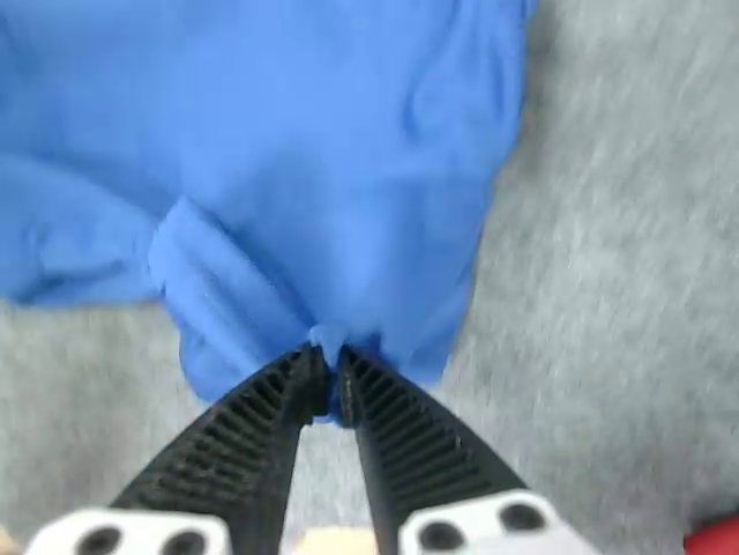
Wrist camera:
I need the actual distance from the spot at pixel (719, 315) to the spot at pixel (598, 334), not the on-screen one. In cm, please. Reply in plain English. A straight line from the spot at pixel (719, 315) to the spot at pixel (598, 334) would be 5.4 centimeters long.
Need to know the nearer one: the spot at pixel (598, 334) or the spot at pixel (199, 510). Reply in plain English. Between the spot at pixel (598, 334) and the spot at pixel (199, 510), the lens is nearest to the spot at pixel (199, 510).
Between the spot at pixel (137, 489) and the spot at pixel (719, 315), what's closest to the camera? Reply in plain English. Out of the spot at pixel (137, 489) and the spot at pixel (719, 315), closest to the camera is the spot at pixel (137, 489).
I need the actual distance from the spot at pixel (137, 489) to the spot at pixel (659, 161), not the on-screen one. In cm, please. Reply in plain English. The actual distance between the spot at pixel (137, 489) and the spot at pixel (659, 161) is close to 22.5 centimeters.
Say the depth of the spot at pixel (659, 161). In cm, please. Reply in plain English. The camera's distance to the spot at pixel (659, 161) comes out to 22.0 centimeters.
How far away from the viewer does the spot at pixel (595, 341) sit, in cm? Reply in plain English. In camera coordinates, the spot at pixel (595, 341) has a depth of 24.5 centimeters.
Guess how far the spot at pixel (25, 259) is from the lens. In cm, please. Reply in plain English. Looking through the camera, the spot at pixel (25, 259) is about 22.4 centimeters away.
